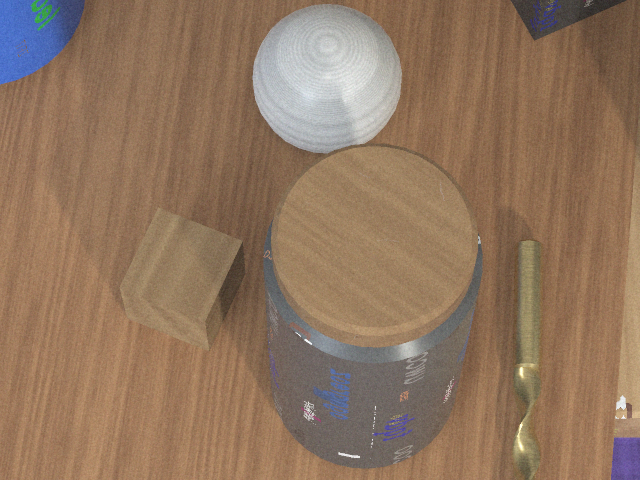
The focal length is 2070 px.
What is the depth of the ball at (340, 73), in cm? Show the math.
True span: about 5.6 cm
Endpoints: (255, 95), (399, 59)
Span in the image = sqrt((399 - 255)^2 + (95 - 59)^2) = 148 px
Distance from the camera = focal length * true span / span in the image = 2070 * 5.6 / 148 = 78.3 cm
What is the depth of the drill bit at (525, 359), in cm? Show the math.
True span: about 1.0 cm
Endpoints: (513, 359), (541, 359)
Span in the image = 541 - 513 = 28 px
Distance from the camera = focal length * true span / span in the image = 2070 * 1.0 / 28 = 73.9 cm
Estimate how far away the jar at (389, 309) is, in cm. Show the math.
True span: about 6.8 cm
Endpoints: (264, 283), (470, 327)
Span in the image = sqrt((470 - 264)^2 + (327 - 283)^2) = 211 px
Distance from the camera = focal length * true span / span in the image = 2070 * 6.8 / 211 = 66.7 cm
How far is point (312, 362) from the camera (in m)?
0.66
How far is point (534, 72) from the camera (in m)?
0.82
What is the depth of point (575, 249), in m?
0.79
